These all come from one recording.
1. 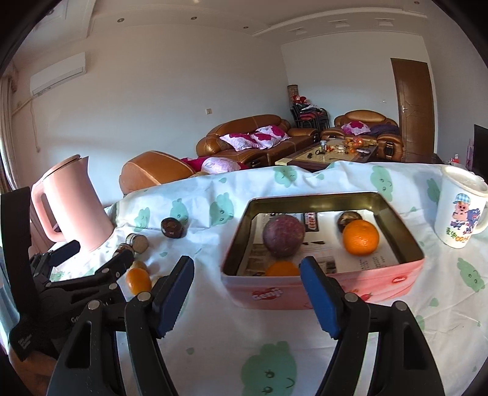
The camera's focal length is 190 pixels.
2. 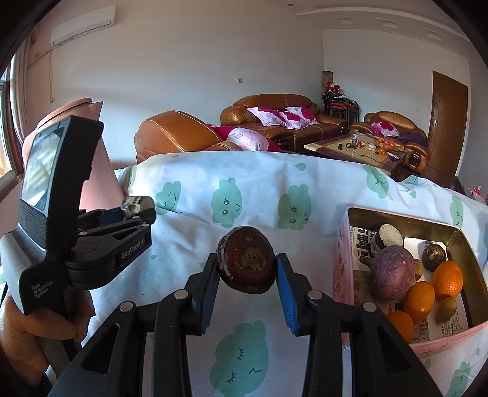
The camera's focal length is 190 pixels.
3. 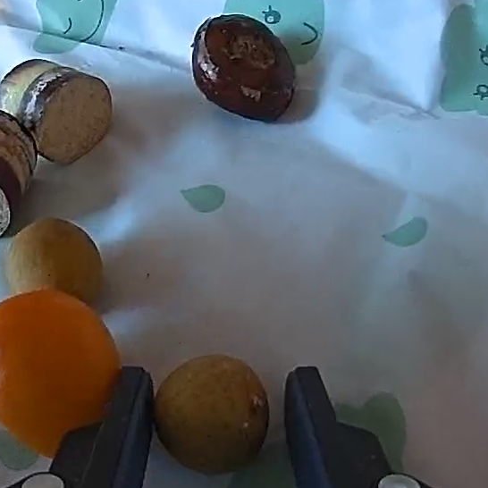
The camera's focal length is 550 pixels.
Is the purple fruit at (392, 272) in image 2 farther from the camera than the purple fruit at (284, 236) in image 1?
No.
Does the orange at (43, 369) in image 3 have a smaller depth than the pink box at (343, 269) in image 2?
Yes.
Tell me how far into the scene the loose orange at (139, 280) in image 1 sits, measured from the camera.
About 7.7 in.
